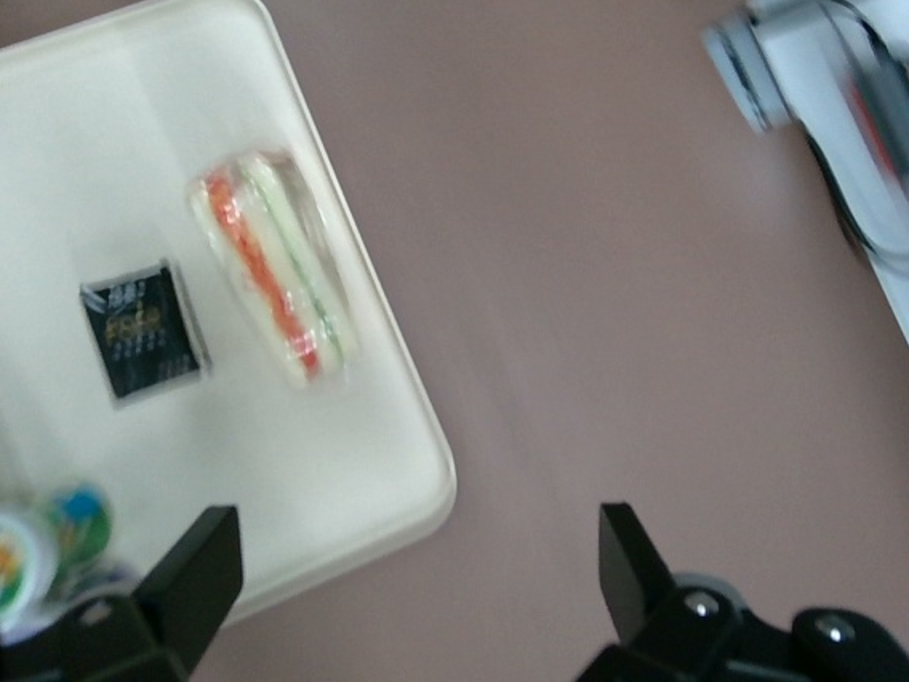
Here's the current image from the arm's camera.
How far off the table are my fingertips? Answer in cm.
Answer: Around 25.5 centimeters
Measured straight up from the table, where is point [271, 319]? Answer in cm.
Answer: Around 4.4 centimeters
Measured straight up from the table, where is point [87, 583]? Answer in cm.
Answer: Around 1.7 centimeters
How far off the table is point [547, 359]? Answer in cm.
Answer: Around 0.0 centimeters
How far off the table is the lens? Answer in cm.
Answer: Around 41.4 centimeters
